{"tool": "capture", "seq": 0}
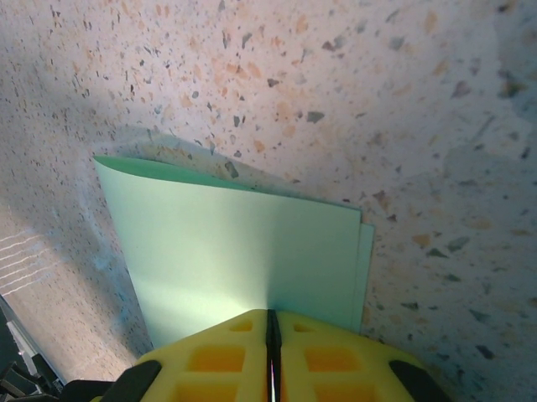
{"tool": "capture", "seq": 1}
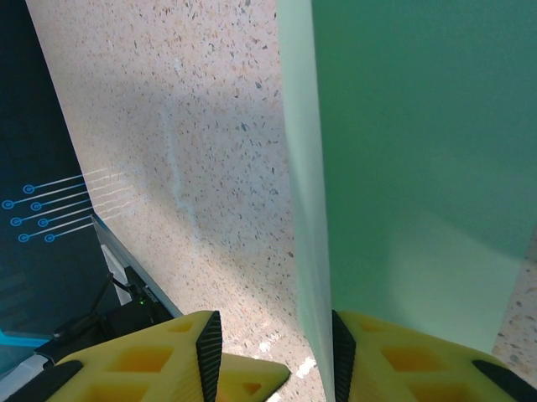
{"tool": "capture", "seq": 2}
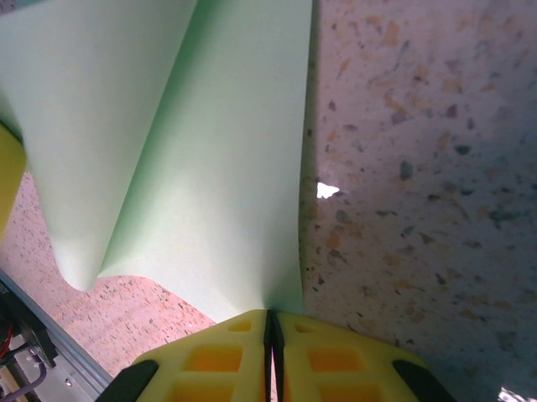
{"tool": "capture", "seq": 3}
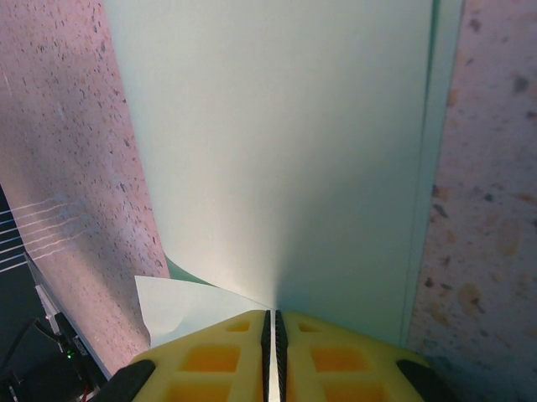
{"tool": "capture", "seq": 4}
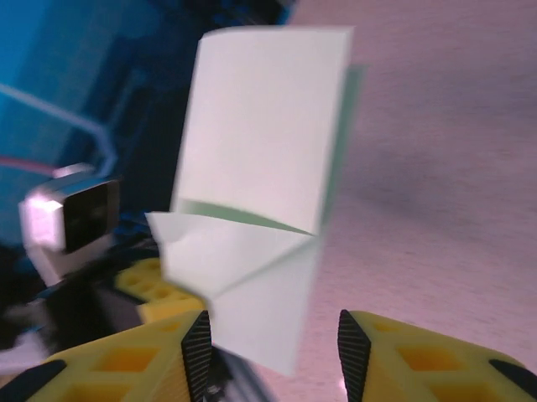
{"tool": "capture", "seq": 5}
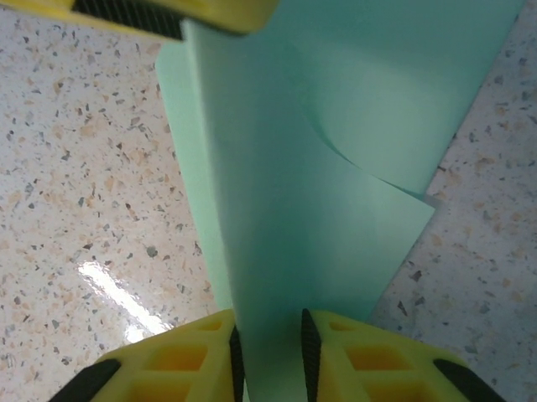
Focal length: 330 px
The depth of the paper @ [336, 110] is 9.8 cm.
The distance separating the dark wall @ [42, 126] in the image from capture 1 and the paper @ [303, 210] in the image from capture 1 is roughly 63.7 cm.
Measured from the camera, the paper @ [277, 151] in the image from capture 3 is 7.4 cm away.
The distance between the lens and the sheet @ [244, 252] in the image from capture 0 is 8.8 cm.
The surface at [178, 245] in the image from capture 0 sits 10.5 cm from the camera.
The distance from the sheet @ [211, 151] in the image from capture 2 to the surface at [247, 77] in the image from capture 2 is 2.1 cm.
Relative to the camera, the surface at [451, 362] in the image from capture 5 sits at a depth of 6.1 cm.
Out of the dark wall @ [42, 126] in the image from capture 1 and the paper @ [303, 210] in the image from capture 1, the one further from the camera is the dark wall.
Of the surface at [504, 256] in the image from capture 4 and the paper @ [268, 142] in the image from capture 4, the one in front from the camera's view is the paper @ [268, 142] in the image from capture 4.
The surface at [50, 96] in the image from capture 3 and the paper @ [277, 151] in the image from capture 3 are 17.4 cm apart.
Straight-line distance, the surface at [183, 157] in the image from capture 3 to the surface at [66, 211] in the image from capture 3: 19.6 cm.
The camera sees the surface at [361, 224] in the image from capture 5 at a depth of 9.5 cm.
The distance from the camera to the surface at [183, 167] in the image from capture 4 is 19.5 cm.
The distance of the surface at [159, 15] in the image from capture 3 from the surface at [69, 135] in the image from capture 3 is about 12.7 cm.
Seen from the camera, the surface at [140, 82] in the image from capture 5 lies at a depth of 11.0 cm.
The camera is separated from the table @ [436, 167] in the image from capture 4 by 38.1 cm.
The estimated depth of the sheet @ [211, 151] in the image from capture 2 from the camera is 7.7 cm.
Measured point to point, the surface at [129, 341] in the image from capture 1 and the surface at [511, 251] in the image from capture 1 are 10.6 cm apart.
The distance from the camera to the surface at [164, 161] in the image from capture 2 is 8.8 cm.
